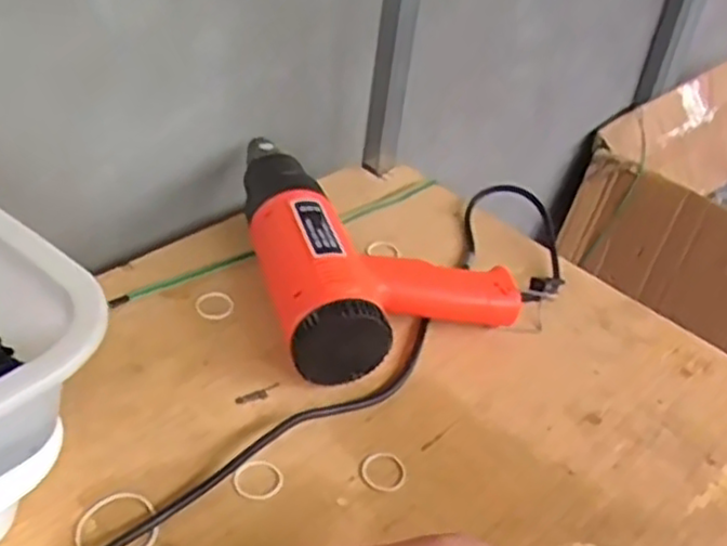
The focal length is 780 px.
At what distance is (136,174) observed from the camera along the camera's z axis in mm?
697

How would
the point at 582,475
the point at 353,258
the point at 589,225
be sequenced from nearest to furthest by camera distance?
the point at 582,475, the point at 353,258, the point at 589,225

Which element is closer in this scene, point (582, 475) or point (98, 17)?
point (582, 475)

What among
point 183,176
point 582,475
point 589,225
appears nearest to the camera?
point 582,475

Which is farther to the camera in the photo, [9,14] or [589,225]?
[589,225]

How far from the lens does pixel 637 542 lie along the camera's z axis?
48.1 cm

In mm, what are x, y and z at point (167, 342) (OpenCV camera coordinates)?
(-145, 52, 577)

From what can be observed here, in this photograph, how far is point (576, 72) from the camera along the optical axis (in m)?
1.389

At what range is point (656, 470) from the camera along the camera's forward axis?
0.536 m

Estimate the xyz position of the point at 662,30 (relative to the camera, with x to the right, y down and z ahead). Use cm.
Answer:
(60.4, -48.8, 157.5)

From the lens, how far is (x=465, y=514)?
1.591 ft

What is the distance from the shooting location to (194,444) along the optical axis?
1.653 feet

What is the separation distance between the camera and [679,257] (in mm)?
1362

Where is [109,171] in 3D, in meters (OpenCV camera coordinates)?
(-0.218, -0.087, 0.671)

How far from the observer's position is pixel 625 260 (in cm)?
140.9

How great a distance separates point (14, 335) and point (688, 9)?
1.589 meters

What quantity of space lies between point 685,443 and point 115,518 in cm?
38.7

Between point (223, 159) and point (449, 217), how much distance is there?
226 mm

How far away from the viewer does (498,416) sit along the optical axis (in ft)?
1.819

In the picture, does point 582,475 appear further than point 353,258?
No

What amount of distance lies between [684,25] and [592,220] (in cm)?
54.4

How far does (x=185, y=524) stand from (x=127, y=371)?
0.448ft

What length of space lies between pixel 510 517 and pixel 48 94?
1.506 ft
